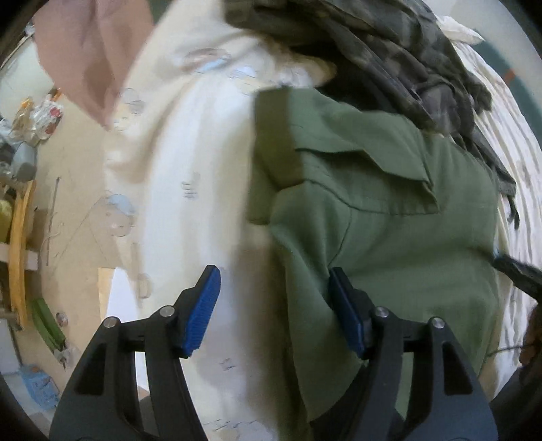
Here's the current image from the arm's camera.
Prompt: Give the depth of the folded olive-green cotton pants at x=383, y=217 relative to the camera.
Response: 11.5 cm

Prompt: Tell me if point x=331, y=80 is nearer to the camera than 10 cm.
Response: no

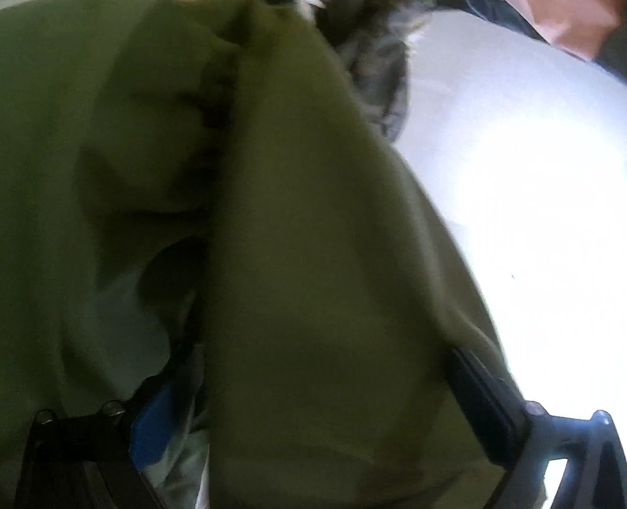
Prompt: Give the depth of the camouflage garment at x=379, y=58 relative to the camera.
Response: 32.9 cm

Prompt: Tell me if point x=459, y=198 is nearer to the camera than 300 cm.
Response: yes

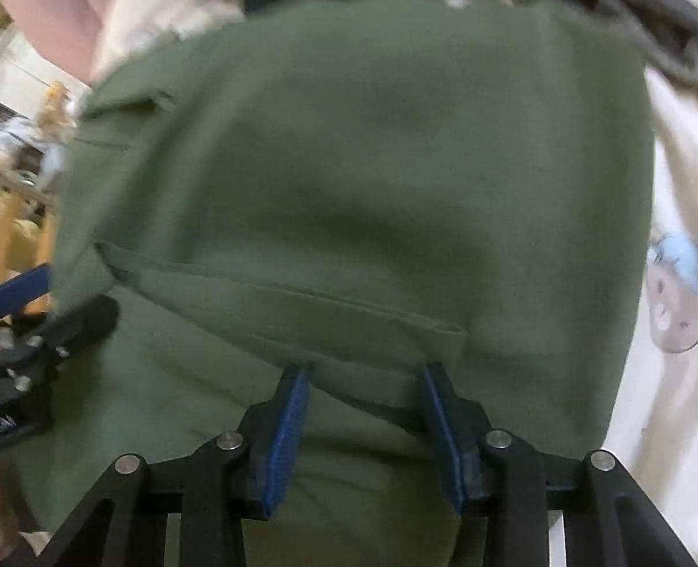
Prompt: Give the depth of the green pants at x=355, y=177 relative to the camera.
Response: 11.6 cm

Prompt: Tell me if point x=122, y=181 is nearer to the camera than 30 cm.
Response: yes

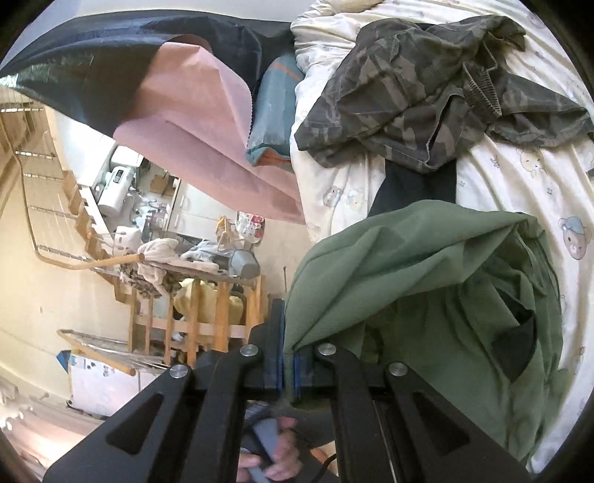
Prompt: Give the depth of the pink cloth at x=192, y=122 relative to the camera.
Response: 59.3 cm

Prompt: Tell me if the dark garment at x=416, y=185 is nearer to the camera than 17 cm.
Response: no

